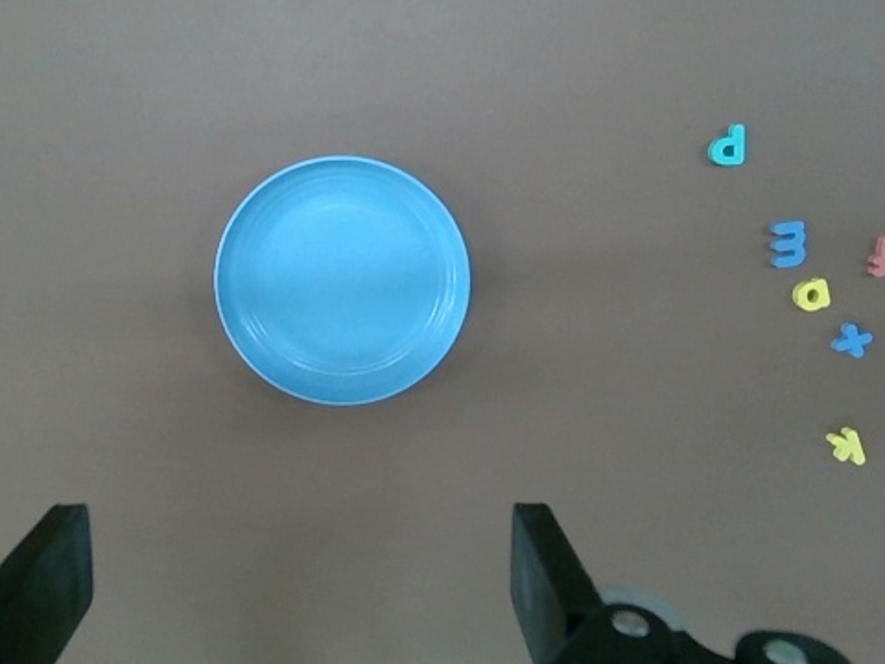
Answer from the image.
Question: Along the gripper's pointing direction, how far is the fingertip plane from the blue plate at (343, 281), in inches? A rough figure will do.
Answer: Around 16 in forward.

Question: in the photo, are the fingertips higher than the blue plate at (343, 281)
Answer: No.

